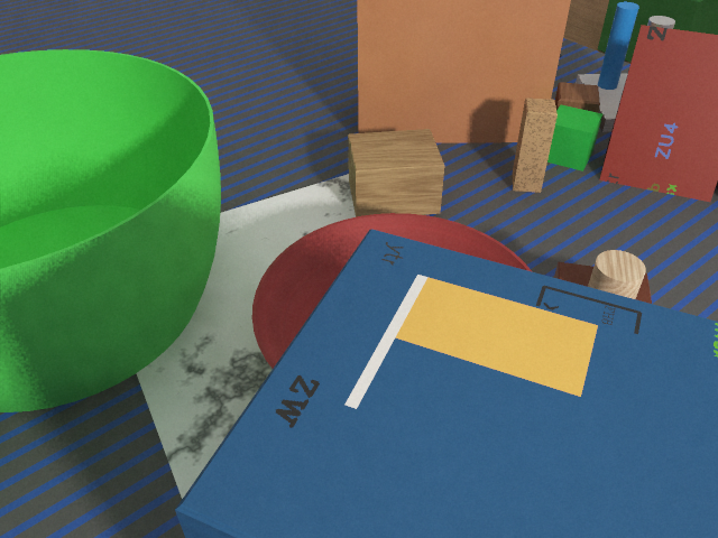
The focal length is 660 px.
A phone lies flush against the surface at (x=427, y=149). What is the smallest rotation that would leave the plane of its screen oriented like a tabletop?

0°.

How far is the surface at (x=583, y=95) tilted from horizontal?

1°.

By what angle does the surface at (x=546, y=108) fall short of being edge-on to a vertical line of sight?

88°.

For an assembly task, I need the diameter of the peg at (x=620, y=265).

2.3 cm.

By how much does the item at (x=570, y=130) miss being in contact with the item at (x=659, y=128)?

0.9 cm.

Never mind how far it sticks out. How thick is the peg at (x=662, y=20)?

1.9 cm.

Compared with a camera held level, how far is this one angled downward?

42°.

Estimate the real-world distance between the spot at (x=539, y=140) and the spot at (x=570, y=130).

4.8 cm.

